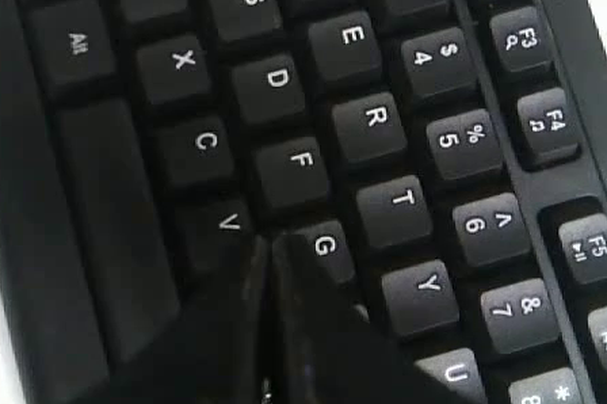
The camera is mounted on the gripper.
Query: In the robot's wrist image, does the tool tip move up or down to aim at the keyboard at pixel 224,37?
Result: Up.
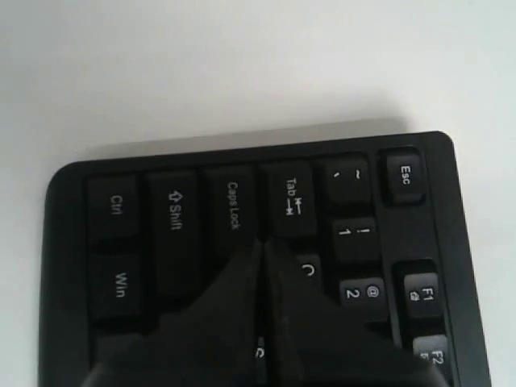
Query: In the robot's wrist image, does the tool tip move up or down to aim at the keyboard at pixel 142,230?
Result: Up.
